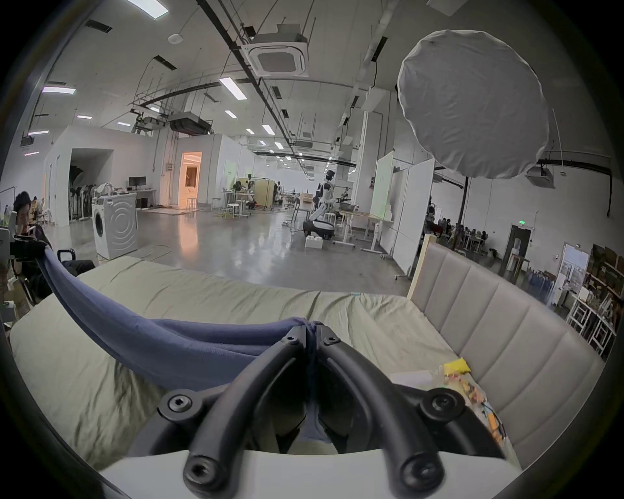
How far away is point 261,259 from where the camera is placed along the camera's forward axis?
8.483 ft

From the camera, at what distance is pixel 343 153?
6.567 m

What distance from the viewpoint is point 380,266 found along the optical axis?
301.1 cm

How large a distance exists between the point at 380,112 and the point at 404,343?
662.9 cm

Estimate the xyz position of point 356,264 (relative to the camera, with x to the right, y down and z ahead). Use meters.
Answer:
(0.703, 0.239, 2.909)

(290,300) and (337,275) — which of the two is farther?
(337,275)

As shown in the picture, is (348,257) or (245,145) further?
(245,145)

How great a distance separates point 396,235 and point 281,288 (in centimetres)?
290.3

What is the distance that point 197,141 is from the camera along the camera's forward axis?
214.99 inches

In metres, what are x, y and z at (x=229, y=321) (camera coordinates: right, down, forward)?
(-0.311, 0.270, 0.613)

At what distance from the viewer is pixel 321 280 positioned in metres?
2.213

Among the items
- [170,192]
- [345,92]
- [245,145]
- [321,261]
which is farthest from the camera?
[245,145]

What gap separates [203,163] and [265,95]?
342.9cm

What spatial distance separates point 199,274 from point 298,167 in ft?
22.509

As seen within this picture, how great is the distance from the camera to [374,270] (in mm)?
2766

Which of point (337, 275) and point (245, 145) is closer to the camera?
point (337, 275)

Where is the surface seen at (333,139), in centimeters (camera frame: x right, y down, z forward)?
(90.3, -468.3, 691.2)

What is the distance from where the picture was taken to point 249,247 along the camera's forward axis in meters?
3.022

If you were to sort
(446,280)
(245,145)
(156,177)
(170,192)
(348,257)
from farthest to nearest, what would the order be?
(245,145) > (170,192) > (156,177) > (348,257) > (446,280)

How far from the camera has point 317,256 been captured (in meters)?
3.045

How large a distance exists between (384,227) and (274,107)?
5838 millimetres

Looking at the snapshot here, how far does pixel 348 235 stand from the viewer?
14.311ft

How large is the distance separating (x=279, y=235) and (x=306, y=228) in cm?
60.9
